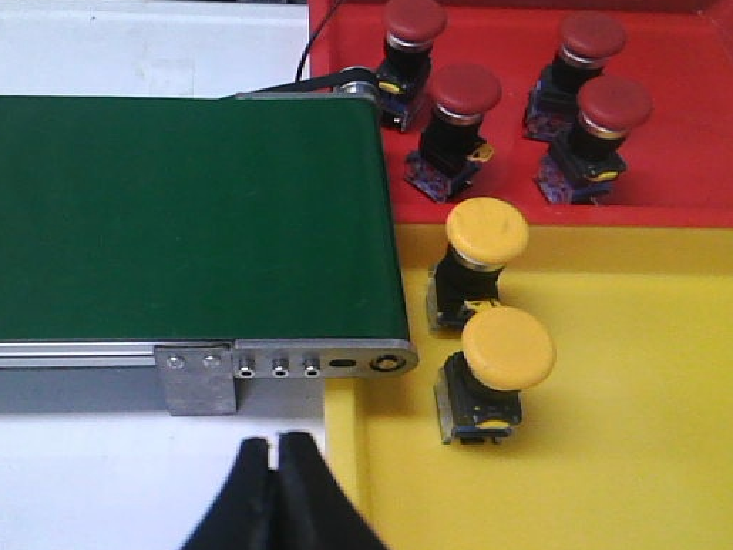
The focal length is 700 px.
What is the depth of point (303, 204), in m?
0.339
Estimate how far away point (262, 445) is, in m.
0.110
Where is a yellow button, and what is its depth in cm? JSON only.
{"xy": [508, 346], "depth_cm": 28.8}
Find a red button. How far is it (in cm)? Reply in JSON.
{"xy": [413, 16], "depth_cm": 40.8}
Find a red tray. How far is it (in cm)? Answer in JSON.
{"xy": [504, 16], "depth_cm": 53.3}
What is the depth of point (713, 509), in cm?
33.1
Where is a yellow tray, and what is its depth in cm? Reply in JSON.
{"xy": [578, 536], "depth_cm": 32.3}
